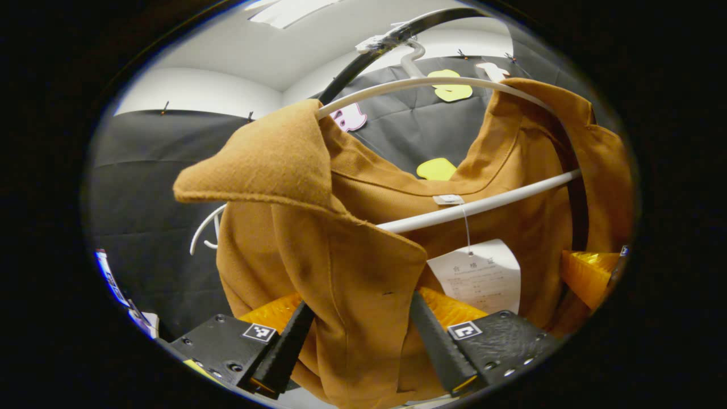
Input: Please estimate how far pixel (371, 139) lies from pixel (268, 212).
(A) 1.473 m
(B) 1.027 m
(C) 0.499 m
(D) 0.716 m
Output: D
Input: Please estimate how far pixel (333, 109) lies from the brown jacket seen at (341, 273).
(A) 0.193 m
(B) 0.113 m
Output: B
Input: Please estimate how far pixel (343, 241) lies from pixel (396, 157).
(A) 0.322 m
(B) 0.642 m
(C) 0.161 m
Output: B
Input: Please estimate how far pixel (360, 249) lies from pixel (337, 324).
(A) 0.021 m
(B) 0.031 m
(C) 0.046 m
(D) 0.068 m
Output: D
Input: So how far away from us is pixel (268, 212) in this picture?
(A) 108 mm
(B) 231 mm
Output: A
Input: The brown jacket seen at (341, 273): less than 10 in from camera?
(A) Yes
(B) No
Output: A
